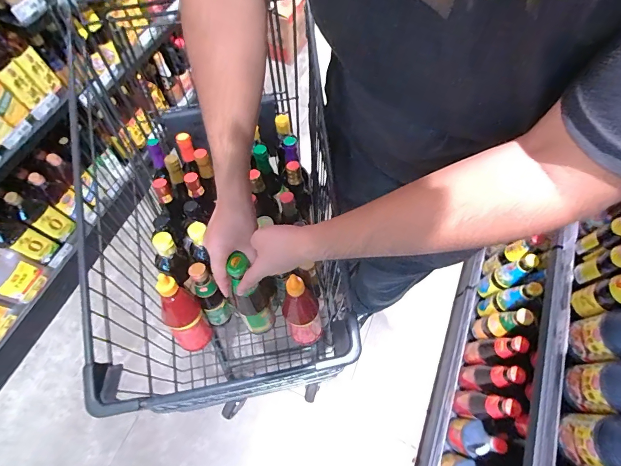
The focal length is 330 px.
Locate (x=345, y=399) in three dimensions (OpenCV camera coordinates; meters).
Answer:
(0.118, 0.571, 1.142)

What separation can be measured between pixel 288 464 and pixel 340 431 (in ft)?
0.62

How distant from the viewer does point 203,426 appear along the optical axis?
1075 millimetres

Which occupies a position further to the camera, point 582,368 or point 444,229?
point 582,368

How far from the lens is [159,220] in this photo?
637 millimetres

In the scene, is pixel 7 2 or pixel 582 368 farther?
pixel 7 2

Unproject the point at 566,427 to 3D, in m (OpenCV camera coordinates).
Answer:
(0.437, 0.332, 0.570)

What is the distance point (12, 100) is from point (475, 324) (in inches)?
57.11

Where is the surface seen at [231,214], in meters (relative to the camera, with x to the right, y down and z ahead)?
(-0.101, -0.023, 0.428)

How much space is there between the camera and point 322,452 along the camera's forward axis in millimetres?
1069

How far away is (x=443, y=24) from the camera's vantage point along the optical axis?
23.8 cm

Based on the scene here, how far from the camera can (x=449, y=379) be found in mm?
989

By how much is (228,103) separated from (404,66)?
192mm

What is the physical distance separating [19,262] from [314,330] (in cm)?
94.6

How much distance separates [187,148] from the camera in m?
0.76

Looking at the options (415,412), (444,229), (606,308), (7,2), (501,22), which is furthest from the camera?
(415,412)

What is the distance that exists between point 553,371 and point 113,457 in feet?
3.91

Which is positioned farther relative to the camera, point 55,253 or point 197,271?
point 55,253

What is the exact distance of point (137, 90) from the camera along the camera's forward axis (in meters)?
1.18

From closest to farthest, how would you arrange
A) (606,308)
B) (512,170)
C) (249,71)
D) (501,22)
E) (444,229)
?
(501,22) < (512,170) < (444,229) < (249,71) < (606,308)

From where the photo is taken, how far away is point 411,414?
1.09m

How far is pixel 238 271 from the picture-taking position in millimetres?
479

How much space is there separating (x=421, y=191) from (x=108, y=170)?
1.21 m
